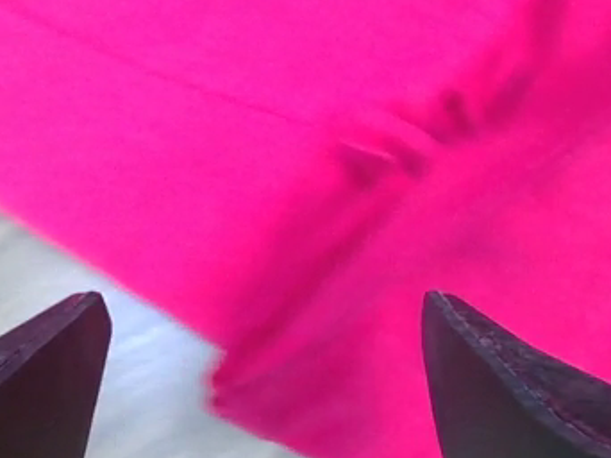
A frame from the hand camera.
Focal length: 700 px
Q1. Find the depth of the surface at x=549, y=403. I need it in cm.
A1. approx. 8.7 centimetres

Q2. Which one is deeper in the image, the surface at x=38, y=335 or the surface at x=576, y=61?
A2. the surface at x=576, y=61

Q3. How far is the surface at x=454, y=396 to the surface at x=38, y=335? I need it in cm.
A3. approx. 7.4 centimetres

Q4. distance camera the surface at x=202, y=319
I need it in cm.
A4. approx. 22.6 centimetres

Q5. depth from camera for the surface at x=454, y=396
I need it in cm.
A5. approx. 12.8 centimetres

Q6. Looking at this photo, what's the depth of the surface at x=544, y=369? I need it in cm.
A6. approx. 9.9 centimetres

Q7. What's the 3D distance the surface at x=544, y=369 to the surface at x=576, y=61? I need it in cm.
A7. approx. 13.4 centimetres

